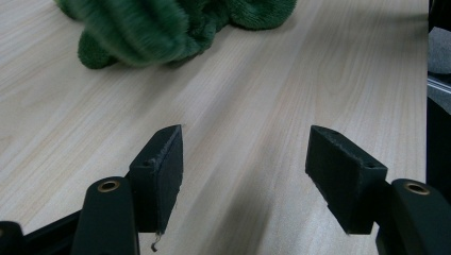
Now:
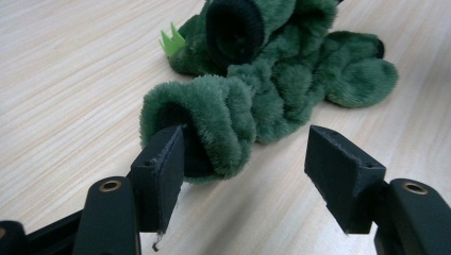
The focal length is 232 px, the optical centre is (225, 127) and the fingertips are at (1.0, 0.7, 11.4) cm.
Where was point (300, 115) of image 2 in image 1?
[204, 32]
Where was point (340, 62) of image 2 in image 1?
out of view
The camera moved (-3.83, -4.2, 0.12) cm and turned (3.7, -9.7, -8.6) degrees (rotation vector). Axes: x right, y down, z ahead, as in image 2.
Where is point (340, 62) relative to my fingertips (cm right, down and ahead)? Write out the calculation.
In image 1: out of view, so can't triangulate
Depth by eye ≈ 18.2 cm
Right of the camera = (x − centre x) × depth / focal length = (340 − 225) × 18.2 / 232 = 9.0 cm
Down from the camera = (y − centre y) × depth / focal length = (62 − 127) × 18.2 / 232 = -5.1 cm
Offset = (right, down, depth) − fingertips = (9.0, -5.1, 18.2) − (1.0, 0.7, 11.4) = (8.0, -5.8, 6.8) cm
If I closed now, would that point be between the fingertips? no
